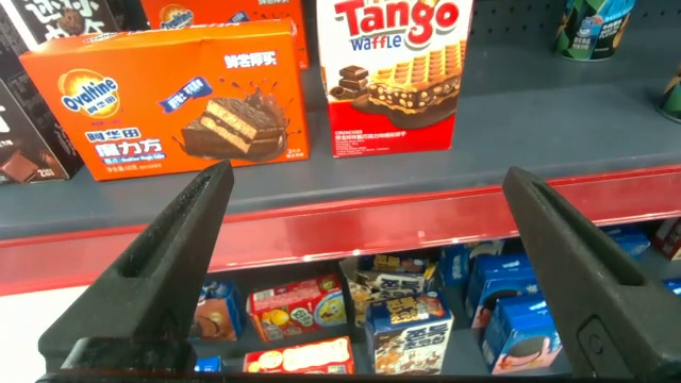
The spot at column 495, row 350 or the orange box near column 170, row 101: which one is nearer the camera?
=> Closer: the orange box near column 170, row 101
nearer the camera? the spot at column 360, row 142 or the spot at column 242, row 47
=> The spot at column 242, row 47 is in front.
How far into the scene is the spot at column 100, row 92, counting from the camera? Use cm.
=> It's about 24.0 centimetres away.
